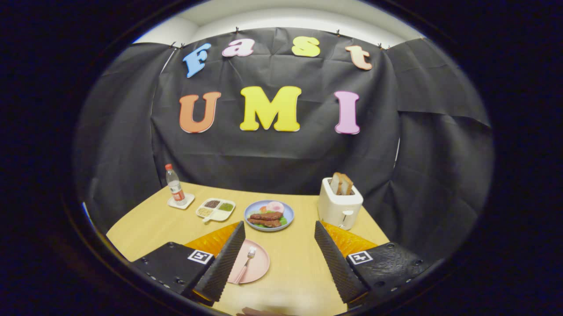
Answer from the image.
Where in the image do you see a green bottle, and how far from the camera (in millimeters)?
not in view
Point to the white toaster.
(339,202)
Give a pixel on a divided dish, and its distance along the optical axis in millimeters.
(215,209), 526 mm
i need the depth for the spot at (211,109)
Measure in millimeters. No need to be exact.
739 mm
